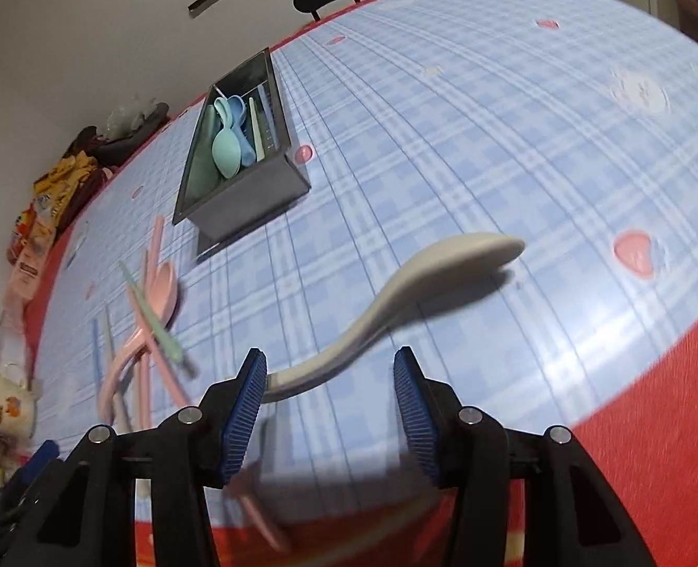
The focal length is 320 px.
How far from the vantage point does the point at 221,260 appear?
0.691ft

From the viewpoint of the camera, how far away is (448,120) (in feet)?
0.602

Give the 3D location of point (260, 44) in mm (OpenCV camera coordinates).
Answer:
(-325, -924, 950)

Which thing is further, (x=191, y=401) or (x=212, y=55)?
(x=212, y=55)

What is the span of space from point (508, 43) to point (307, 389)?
0.314 metres

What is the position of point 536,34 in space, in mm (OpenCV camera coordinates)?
(182, -229, 192)

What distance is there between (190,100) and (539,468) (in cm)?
142.2

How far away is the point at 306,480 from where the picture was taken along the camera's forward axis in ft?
0.397

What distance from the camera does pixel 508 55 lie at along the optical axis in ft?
0.628

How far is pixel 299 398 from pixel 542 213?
14.4 centimetres

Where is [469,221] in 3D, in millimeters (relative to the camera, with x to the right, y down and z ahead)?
(59, -29, 146)

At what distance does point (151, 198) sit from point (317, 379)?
1.100 ft

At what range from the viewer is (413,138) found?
0.188 metres

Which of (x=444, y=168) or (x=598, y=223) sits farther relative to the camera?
(x=444, y=168)

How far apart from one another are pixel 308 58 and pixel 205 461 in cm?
43.1

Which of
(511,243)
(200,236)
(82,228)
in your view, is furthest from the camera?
(82,228)

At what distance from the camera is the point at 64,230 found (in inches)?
24.69

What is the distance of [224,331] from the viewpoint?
0.588 feet

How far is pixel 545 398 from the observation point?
0.099 m

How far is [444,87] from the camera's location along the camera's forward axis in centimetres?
20.1

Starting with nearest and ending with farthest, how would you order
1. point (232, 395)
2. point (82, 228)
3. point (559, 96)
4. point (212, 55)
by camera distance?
point (232, 395)
point (559, 96)
point (82, 228)
point (212, 55)

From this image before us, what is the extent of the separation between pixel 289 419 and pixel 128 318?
19.8cm

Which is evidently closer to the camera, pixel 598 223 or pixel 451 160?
pixel 598 223
